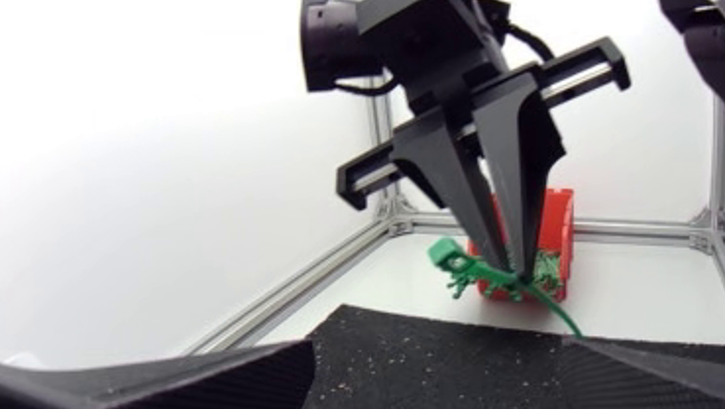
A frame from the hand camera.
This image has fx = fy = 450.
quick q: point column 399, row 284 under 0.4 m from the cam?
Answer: No
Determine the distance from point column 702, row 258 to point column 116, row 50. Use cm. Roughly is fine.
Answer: 98 cm
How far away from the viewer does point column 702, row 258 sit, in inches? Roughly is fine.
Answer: 25 in
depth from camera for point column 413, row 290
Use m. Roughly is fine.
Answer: 0.73 m
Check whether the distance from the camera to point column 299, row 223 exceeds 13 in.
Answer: Yes
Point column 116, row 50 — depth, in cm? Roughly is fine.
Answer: 48 cm
